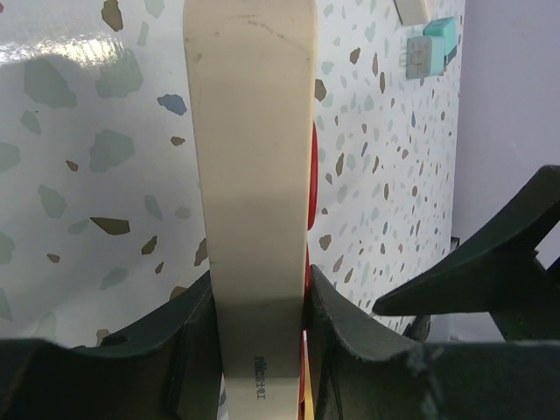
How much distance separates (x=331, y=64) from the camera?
0.263m

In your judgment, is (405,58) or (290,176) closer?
(290,176)

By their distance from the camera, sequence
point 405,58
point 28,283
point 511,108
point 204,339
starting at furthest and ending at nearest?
point 511,108 → point 405,58 → point 28,283 → point 204,339

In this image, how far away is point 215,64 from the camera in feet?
0.236

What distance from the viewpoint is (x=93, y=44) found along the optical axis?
135 mm

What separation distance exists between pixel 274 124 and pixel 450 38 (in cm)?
41.6

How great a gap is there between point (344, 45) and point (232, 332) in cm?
24.6

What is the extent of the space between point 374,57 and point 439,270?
21.8 centimetres

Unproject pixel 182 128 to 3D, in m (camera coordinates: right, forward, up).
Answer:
(-0.052, 0.172, 0.043)

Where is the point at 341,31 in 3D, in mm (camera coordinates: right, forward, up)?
(44, 266, 143)

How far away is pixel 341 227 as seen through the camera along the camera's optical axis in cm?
32.2

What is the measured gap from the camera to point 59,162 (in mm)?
133

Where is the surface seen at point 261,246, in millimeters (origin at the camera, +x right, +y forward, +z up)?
(-7, 94, -9)

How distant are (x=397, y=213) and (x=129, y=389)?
41.4 centimetres

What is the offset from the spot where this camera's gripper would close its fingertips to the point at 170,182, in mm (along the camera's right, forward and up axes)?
(-50, 24, 40)

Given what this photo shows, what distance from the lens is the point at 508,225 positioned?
0.172 m

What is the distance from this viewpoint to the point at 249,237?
0.305ft

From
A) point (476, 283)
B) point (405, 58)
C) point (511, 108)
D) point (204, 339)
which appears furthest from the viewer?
point (511, 108)

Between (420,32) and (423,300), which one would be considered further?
(420,32)

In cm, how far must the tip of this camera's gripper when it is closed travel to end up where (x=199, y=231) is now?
6.1

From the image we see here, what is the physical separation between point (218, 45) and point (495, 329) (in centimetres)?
89.7

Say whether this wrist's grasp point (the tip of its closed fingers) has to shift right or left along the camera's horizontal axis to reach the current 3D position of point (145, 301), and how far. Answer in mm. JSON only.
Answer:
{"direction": "left", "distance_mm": 63}

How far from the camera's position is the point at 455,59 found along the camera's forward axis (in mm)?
511

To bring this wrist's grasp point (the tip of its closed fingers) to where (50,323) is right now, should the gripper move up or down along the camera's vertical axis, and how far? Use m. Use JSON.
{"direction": "down", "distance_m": 0.022}

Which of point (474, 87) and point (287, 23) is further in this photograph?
point (474, 87)

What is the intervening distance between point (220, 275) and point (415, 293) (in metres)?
0.132

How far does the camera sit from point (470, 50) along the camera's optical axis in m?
0.542
